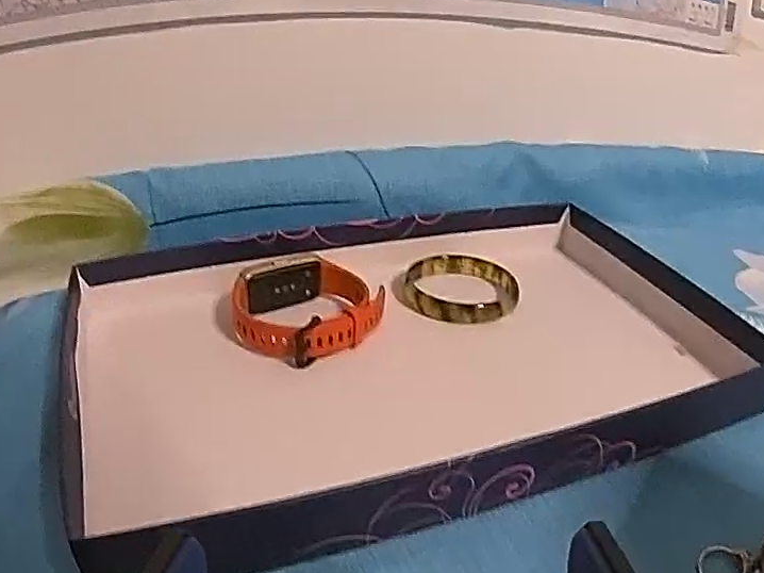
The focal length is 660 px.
If the shallow white-lined box tray at x=612, y=365 were shoved to the left across the picture, would it head toward the middle or the edge? Format: JSON -> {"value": "the middle"}
To slip past the shallow white-lined box tray at x=612, y=365 without contact, should the gripper travel along the left or right part of the frame? Format: JSON -> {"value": "left"}
